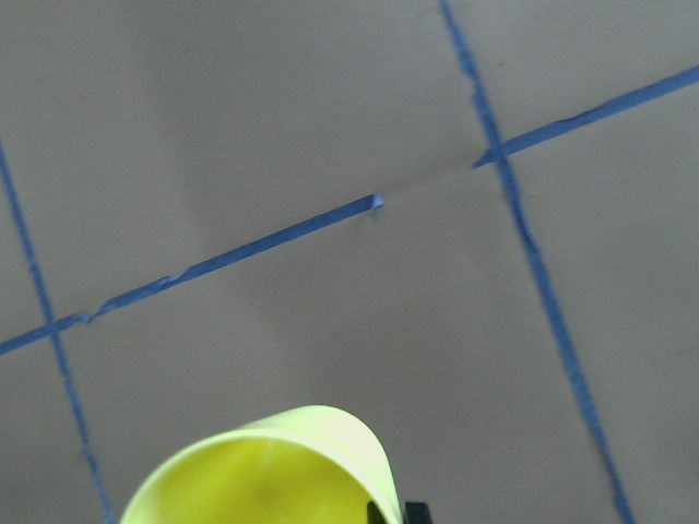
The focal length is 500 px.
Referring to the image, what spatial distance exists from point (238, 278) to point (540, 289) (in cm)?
22.6

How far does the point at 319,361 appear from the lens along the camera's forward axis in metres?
0.388

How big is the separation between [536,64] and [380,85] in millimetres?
110

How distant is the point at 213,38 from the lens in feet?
1.316

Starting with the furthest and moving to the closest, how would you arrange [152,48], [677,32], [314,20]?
[152,48]
[314,20]
[677,32]

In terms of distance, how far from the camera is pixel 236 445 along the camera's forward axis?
0.173 metres

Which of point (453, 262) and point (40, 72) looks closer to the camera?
point (453, 262)

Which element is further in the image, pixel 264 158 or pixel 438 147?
pixel 264 158

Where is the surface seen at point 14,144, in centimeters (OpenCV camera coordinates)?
(-29.6, -10.2, 44.3)

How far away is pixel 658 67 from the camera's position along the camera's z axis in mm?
334

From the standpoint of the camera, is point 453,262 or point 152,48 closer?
point 453,262

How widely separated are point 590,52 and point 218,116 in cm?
27.5

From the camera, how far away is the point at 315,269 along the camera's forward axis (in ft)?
1.270

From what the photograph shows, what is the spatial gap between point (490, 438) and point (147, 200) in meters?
0.325

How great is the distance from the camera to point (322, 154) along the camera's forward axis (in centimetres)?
38.4

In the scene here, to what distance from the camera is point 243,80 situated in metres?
0.396

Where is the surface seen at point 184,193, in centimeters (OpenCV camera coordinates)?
(-13.5, -5.4, 40.9)

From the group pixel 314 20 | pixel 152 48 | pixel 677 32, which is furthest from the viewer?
pixel 152 48

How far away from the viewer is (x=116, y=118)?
0.421 m

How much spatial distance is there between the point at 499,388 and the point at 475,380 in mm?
17

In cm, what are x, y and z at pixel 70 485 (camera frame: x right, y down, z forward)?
(-24.4, 19.6, 43.8)

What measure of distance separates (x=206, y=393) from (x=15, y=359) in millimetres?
187

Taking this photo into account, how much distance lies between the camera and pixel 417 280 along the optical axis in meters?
0.371
